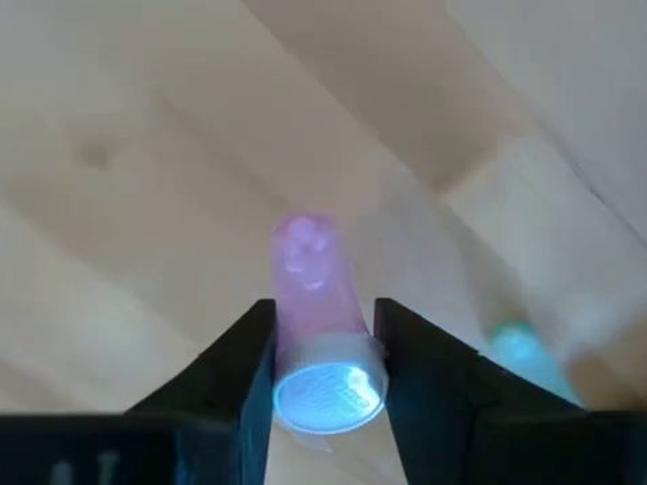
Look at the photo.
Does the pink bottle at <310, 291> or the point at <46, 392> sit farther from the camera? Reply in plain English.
The more distant is the point at <46, 392>.

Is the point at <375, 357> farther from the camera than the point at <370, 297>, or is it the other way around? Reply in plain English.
The point at <370, 297> is the farther one.

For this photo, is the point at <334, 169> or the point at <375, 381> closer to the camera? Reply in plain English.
It's the point at <375, 381>.

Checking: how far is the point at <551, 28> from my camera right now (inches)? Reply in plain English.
The camera is 6.5 inches from the point at <551, 28>.

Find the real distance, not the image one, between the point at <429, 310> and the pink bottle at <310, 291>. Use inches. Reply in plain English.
Around 5.2 inches.

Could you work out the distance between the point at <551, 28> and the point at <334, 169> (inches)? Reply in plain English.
Approximately 3.8 inches.

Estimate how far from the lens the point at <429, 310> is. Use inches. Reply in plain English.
Approximately 9.0 inches.

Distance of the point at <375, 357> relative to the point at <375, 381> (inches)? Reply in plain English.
That's roughly 0.2 inches.

